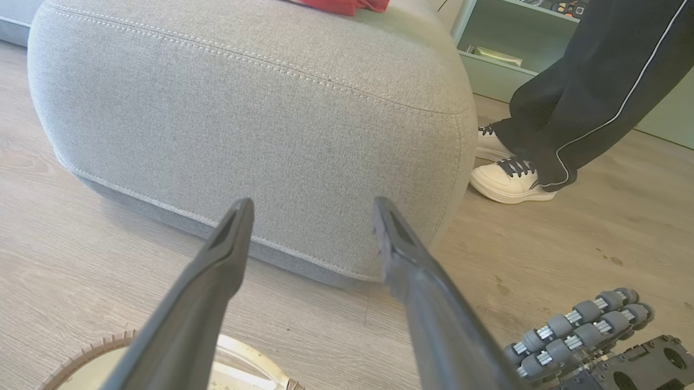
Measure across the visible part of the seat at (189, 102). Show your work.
Physical span ≈ 52.6 cm
Edges: (28, 70), (474, 159)
Span in pixels = √((474 - 28)² + (159 - 70)²) = 455 px
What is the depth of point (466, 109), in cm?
31.9
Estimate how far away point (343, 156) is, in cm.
29.9
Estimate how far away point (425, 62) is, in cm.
33.0
